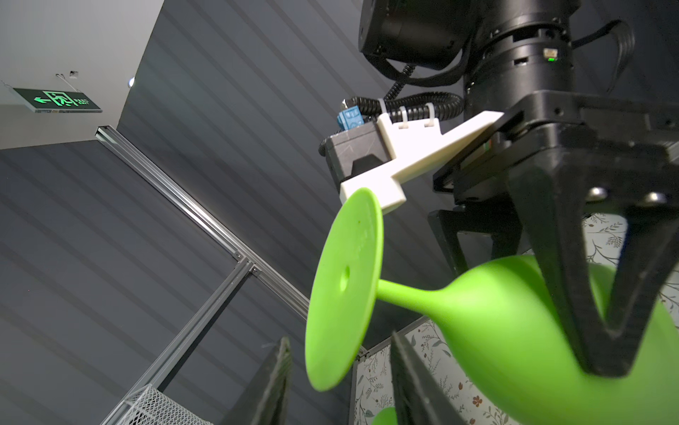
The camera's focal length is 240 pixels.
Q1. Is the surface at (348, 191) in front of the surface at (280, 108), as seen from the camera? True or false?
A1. true

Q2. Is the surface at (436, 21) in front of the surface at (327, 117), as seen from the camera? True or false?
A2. true

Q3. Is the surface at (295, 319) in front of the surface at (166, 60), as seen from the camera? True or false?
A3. false

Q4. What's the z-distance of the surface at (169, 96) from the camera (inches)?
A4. 22.9 inches

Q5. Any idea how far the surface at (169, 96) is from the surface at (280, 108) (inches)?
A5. 11.2 inches

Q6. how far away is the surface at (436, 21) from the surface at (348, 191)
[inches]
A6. 4.0 inches

